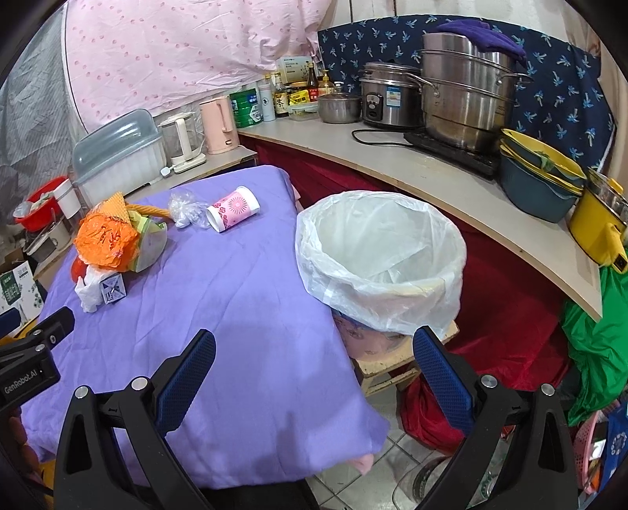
Looking through the camera, point (190, 188) is about 23.0 in away.
A straight line from the curved counter at (411, 173) to the bin at (378, 255) would be 7.8 in long.
When point (422, 252) and the bin at (378, 255) are compared by camera distance, the farther is the bin at (378, 255).
The camera is separated from the curved counter at (411, 173) by 18.7 in.
Point (378, 77) appears at a camera distance of 24.9 in.
The z-distance from the camera to point (408, 348) is 18.4 in.
The distance of point (378, 77) from point (190, 188) is about 27.9 in.
